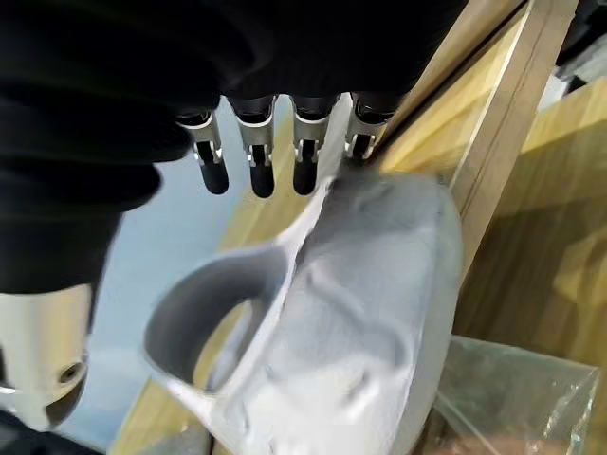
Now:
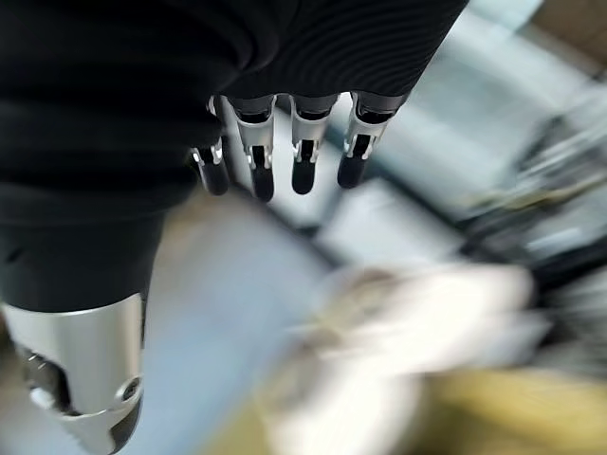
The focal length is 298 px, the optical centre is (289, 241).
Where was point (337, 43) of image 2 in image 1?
on the gripper
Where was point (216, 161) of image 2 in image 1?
on the gripper
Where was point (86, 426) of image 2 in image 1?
on the gripper
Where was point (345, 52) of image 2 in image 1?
on the gripper
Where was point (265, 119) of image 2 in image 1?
on the gripper
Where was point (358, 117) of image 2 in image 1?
on the gripper
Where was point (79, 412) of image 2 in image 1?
on the gripper
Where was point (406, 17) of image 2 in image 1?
on the gripper
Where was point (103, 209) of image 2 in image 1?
on the gripper
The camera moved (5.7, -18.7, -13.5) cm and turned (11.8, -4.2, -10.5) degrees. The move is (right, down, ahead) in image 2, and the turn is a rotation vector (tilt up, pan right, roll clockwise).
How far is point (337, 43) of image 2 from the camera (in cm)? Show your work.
In image 1: it moves with the camera, so can't triangulate
Depth: about 6.8 cm
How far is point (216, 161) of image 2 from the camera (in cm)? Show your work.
In image 1: it moves with the camera, so can't triangulate
Depth: about 15.9 cm
